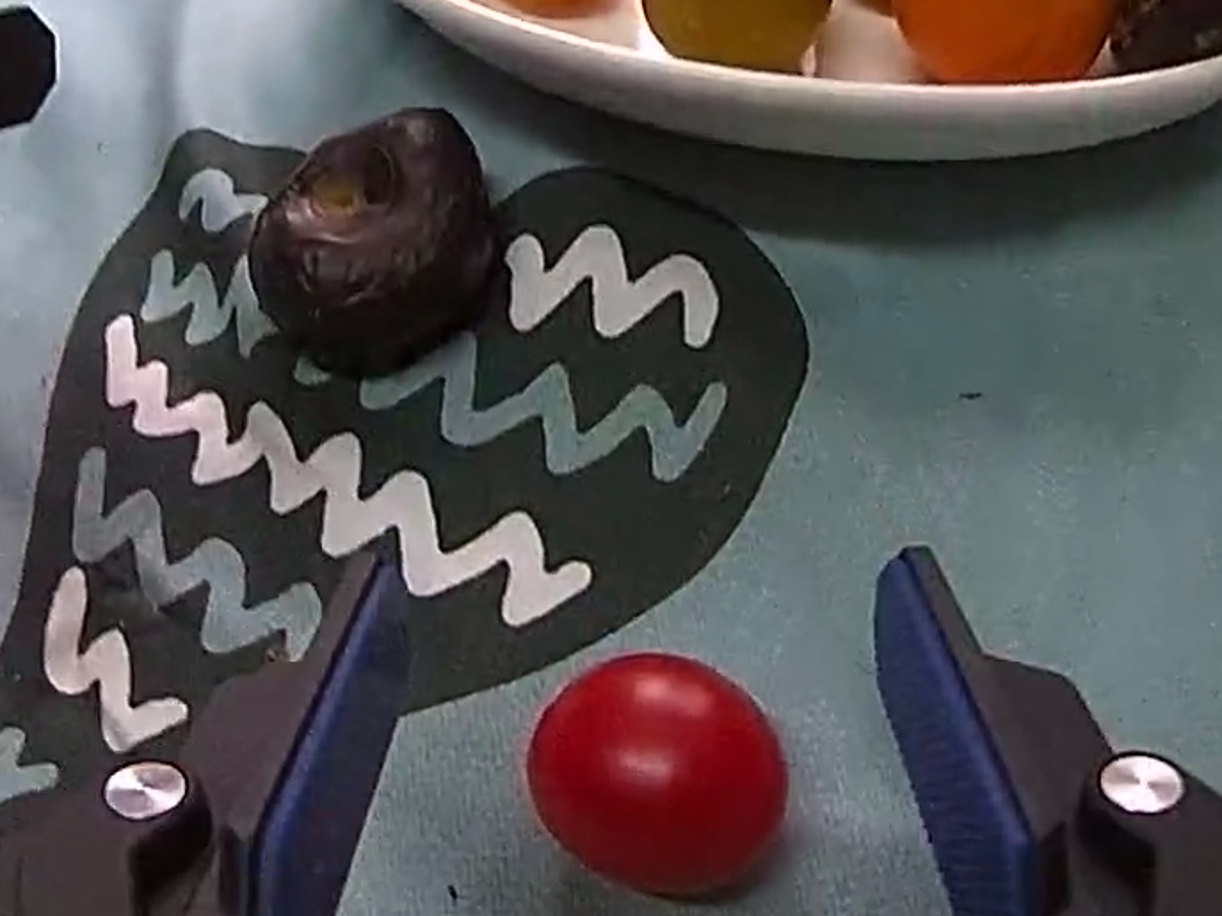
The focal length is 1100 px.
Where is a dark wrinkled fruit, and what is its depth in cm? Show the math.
Position in the image: (372, 251)
Opposite edges: (254, 293), (491, 205)
Apparent size = √((491 - 254)² + (293 - 205)²) = 253 px
Actual size ≈ 4.3 cm
Depth = focal length × actual size / apparent size = 1100 × 4.3 / 253 = 18.7 cm
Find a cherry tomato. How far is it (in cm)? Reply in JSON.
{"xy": [659, 781], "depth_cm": 11.3}
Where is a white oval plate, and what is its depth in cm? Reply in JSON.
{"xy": [865, 98], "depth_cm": 16.5}
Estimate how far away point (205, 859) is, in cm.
7.0
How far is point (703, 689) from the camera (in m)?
0.122
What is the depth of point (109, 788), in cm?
7.2
